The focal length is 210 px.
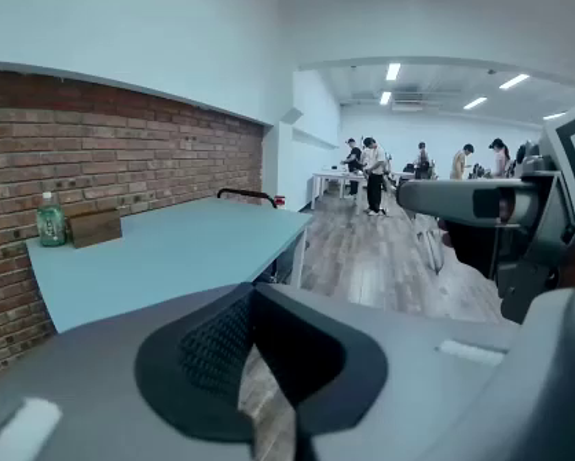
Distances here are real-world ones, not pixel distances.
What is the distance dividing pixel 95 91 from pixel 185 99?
1.618ft

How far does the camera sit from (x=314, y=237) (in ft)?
9.12

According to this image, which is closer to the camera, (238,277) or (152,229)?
(238,277)

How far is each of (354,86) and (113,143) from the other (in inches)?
214.56

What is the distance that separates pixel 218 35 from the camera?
93.3cm

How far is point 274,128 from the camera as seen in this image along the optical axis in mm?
2000

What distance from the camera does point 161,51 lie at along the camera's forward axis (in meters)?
0.65

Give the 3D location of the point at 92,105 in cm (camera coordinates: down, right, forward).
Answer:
(-50.8, -84.3, 54.5)

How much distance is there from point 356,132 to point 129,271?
6589 mm

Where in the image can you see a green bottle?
[52, 222]

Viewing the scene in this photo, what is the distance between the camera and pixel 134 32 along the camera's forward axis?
1.576ft

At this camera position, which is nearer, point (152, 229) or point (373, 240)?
point (152, 229)

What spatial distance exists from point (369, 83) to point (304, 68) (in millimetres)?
3404

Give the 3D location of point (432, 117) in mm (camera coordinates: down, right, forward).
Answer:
(-2966, 4352, 4951)

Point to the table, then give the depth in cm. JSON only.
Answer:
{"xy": [171, 258], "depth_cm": 61.7}

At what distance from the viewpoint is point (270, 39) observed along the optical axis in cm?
153.5

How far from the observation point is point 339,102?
5282mm

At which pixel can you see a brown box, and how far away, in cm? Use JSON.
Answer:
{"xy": [96, 227], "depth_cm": 56.8}

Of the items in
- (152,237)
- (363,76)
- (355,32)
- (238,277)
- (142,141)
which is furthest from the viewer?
(363,76)

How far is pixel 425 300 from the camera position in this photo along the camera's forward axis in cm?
164.2
